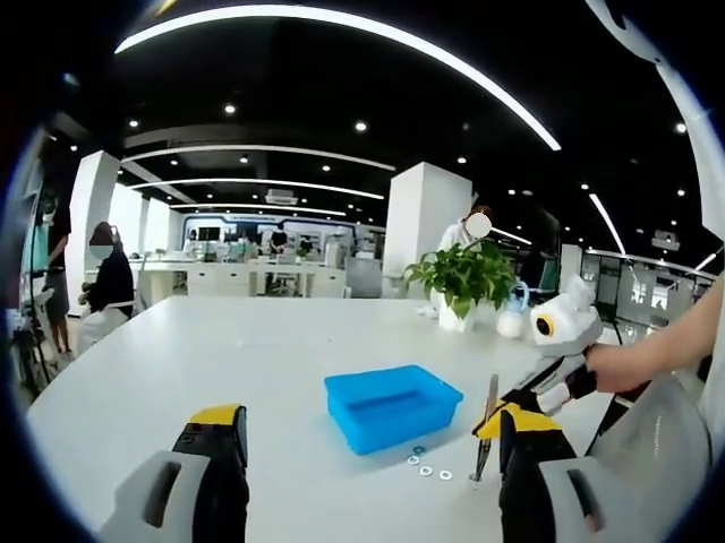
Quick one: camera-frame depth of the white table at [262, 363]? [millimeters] about 439 millimeters
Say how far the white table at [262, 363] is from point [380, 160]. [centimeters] about 392.9 centimeters
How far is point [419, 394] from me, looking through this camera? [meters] about 0.378 meters
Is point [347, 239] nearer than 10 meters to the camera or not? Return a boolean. true
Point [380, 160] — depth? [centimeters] about 353.8 centimeters
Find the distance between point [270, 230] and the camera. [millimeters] about 4981 millimeters
